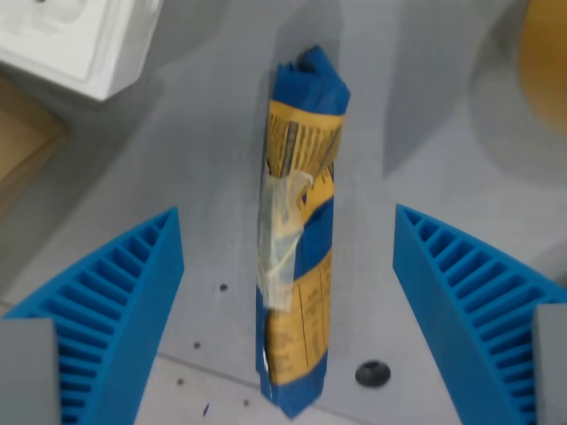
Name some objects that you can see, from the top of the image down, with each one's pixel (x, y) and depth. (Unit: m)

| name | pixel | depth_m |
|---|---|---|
| yellow round object | [543, 46] | 0.190 |
| white plastic box | [93, 49] | 0.161 |
| blue and yellow wrapper | [309, 101] | 0.181 |
| brown cardboard box | [29, 135] | 0.189 |

